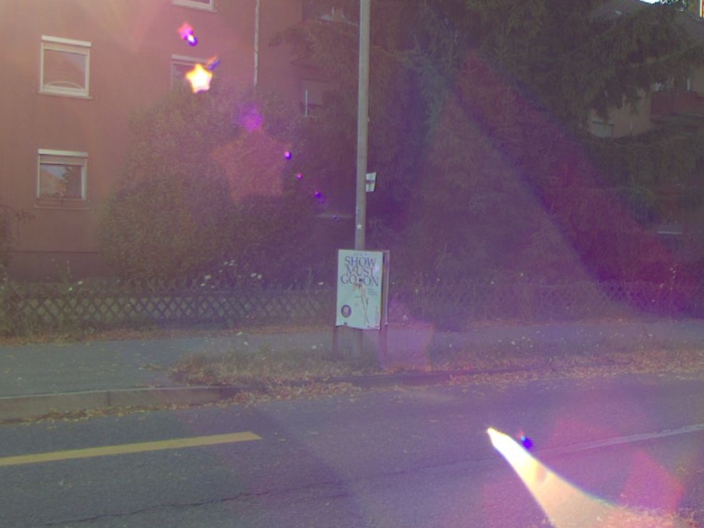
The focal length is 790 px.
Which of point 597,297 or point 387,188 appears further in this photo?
point 387,188

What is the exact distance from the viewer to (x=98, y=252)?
1811cm

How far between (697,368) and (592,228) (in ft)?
22.1

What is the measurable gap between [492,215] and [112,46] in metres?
11.2

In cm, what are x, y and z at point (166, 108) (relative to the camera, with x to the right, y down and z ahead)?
(-407, -327, 1728)

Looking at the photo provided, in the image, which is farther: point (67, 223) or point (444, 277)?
point (67, 223)

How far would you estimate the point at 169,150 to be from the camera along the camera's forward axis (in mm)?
16905

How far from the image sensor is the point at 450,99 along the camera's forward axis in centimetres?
1600

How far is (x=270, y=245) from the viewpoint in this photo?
55.9 ft

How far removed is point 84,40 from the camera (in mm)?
20471

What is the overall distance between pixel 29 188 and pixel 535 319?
43.3 ft

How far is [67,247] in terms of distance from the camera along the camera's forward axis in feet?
67.5

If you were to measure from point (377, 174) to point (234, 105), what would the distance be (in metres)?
3.72

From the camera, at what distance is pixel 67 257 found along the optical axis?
67.4ft

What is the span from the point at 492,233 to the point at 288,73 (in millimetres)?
9776

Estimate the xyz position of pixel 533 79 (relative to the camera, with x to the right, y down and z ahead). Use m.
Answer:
(3.78, -3.70, 16.47)

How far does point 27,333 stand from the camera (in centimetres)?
991

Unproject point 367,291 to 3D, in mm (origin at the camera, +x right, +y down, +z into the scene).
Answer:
(167, 277, 8624)

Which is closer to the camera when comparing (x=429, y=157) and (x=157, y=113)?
(x=429, y=157)

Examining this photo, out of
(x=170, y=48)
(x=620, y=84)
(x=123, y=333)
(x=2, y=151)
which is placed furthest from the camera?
(x=170, y=48)

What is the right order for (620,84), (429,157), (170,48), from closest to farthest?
(429,157)
(620,84)
(170,48)

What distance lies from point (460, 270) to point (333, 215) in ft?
32.2

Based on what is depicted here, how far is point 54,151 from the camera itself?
20321mm
